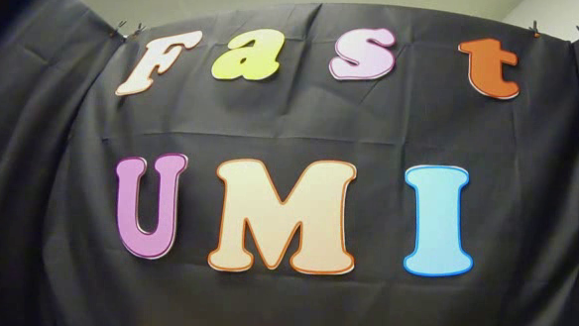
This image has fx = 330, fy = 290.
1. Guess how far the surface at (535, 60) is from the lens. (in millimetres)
803 millimetres
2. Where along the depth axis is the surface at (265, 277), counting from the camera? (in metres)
0.733 metres
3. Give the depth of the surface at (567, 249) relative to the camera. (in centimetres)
58.3 centimetres
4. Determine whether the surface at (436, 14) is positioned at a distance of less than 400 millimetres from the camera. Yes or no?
No
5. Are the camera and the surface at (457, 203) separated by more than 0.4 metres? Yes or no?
Yes
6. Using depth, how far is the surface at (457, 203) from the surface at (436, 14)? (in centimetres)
78.8 centimetres
